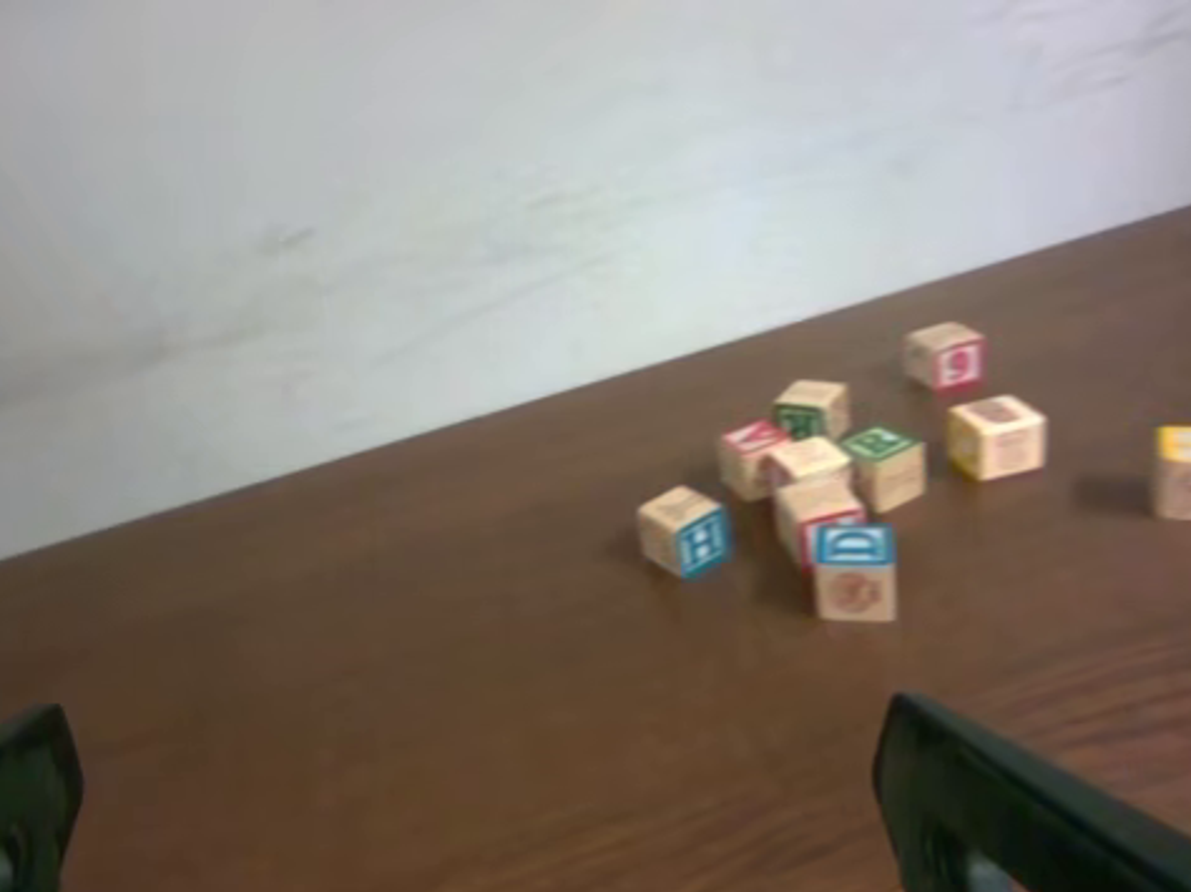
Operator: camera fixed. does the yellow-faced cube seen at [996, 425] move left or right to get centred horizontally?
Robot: Left.
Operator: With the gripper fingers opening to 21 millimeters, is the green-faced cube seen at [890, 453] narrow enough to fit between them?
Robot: No.
